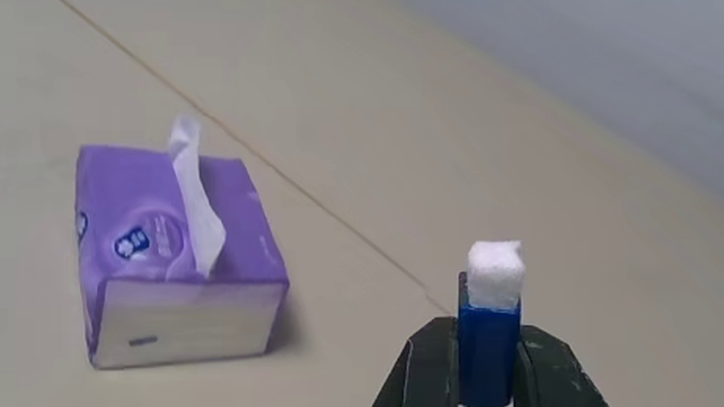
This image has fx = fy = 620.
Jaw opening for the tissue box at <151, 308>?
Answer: 0.100 metres.
